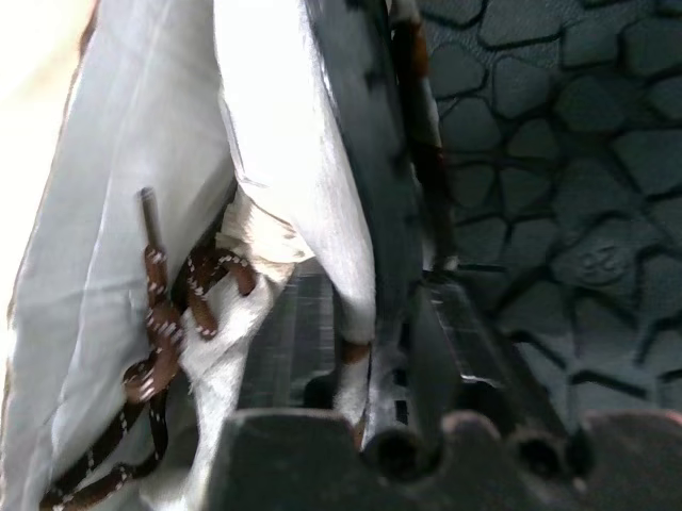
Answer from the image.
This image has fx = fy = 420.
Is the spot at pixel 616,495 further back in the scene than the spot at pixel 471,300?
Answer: no
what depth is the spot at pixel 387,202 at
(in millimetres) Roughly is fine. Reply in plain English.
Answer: Close to 74 millimeters.
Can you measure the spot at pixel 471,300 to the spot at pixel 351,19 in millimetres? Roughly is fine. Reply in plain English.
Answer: That's roughly 53 millimeters.
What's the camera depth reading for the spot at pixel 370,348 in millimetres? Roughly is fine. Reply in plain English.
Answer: It's about 86 millimeters away.
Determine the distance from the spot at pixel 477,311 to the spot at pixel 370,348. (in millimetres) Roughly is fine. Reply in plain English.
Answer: About 23 millimeters.
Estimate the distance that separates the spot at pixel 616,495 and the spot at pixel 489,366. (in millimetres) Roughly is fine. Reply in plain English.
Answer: Estimated: 22 millimeters.
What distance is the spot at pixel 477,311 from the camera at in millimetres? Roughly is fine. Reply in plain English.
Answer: Its depth is about 77 millimeters.
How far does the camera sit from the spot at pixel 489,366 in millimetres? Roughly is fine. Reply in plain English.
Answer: 66 millimeters.
